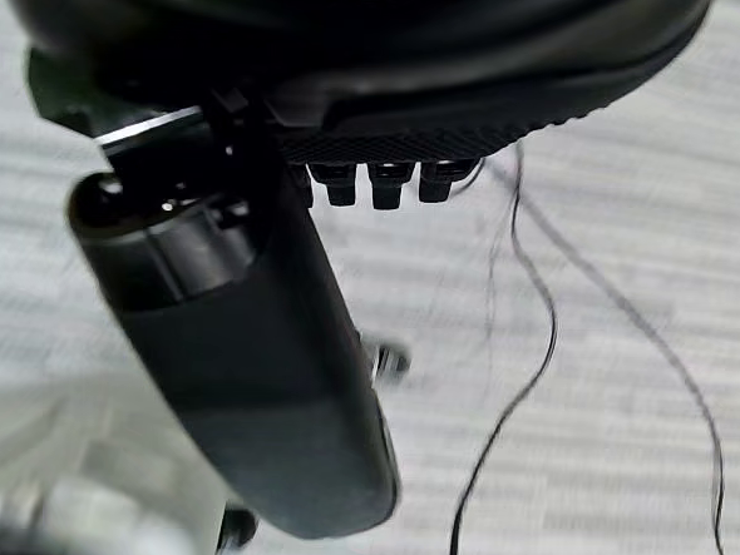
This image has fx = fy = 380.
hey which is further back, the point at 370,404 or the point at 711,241 the point at 711,241
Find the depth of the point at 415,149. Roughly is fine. 0.08 meters
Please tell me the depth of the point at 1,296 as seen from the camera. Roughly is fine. 0.59 meters
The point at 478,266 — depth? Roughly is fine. 0.70 meters
